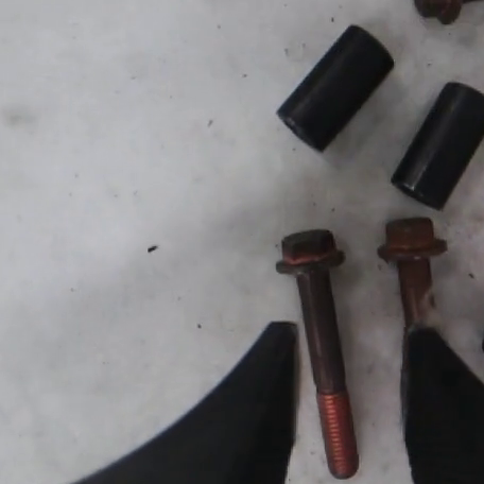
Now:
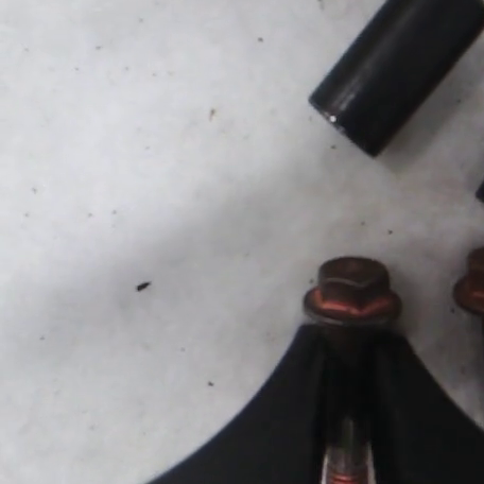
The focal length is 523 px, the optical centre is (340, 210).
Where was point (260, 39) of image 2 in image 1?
[245, 75]
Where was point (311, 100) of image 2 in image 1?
[278, 112]
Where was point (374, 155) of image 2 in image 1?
[321, 150]
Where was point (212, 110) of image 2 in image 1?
[210, 121]
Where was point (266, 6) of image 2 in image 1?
[249, 54]
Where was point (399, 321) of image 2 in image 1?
[341, 276]
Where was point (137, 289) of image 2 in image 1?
[148, 251]
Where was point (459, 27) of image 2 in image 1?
[374, 67]
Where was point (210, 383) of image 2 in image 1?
[199, 325]
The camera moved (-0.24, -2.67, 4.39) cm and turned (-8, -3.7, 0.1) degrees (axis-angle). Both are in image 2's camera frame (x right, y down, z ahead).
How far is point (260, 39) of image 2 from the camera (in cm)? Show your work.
In image 1: (245, 75)
Lens distortion: small
With the camera's turn undone = (245, 75) rotated by (8, 3.7, -0.1) degrees = (276, -4)
Parallax in y = -4 - 39 = -43 px
Pixels from centre = -4 - 210 = -214 px
Depth = (focal length * move down - pixels from centre * move ahead) / parallax = (523 * (-2.67) - (-214) * 4.39) / (-43) = (-1396.41 - (-939.46)) / (-43) = -456.95 / (-43) = 10.6 cm
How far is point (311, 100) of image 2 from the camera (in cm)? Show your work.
In image 1: (278, 112)
Lens distortion: small
With the camera's turn undone = (278, 112) rotated by (8, 3.7, -0.1) degrees = (310, 35)
Parallax in y = 35 - 100 = -65 px
Pixels from centre = 35 - 210 = -175 px
Depth = (focal length * move down - pixels from centre * move ahead) / parallax = (523 * (-2.67) - (-175) * 4.39) / (-65) = (-1396.41 - (-768.25)) / (-65) = -628.16 / (-65) = 9.7 cm
